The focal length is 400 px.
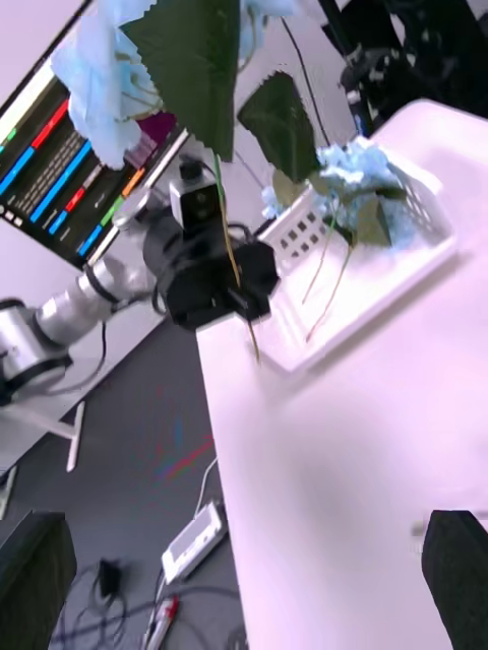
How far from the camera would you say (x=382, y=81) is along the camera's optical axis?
3.138ft

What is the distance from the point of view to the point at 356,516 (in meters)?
0.51

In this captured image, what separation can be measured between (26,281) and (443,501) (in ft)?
7.90

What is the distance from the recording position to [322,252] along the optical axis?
0.80 meters

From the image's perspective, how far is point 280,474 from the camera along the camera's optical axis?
2.036 feet

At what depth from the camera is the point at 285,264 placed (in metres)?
0.83

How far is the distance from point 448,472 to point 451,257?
315 millimetres

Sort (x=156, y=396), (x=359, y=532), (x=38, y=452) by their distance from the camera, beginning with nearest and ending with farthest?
(x=359, y=532) → (x=156, y=396) → (x=38, y=452)

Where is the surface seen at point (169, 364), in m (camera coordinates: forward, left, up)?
(2.510, 0.435, -0.237)

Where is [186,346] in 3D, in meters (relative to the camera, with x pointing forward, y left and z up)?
(2.465, 0.321, -0.126)

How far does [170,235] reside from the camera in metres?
0.40

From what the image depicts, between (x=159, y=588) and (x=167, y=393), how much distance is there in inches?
39.29

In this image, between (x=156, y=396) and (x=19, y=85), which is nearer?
(x=19, y=85)

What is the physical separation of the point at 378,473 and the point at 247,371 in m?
0.35

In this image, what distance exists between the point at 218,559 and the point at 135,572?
528 mm

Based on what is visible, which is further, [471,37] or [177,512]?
[177,512]

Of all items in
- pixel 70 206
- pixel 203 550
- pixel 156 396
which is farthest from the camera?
pixel 156 396

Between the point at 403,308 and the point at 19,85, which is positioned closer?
the point at 403,308

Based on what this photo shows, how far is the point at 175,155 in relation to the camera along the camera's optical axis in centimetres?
194.1

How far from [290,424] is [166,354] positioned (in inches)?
79.29

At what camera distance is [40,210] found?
5.586ft

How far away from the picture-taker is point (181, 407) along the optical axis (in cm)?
218.2

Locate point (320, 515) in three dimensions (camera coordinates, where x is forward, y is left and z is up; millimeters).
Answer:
(541, -112, -258)
